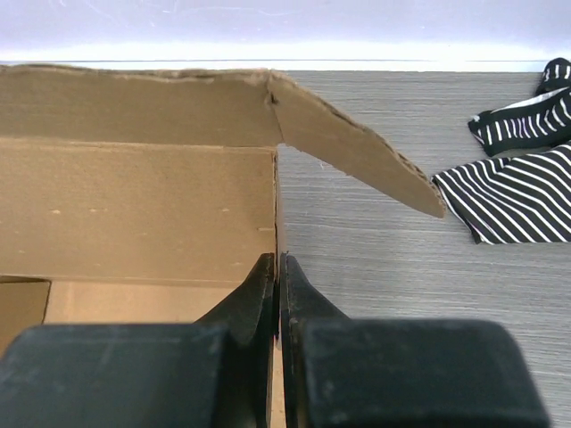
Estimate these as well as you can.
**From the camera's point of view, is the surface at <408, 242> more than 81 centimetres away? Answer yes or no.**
no

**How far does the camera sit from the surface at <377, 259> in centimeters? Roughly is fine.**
36 centimetres

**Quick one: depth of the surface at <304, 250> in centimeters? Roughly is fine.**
37 centimetres

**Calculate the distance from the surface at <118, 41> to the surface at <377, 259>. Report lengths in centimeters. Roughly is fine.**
43 centimetres

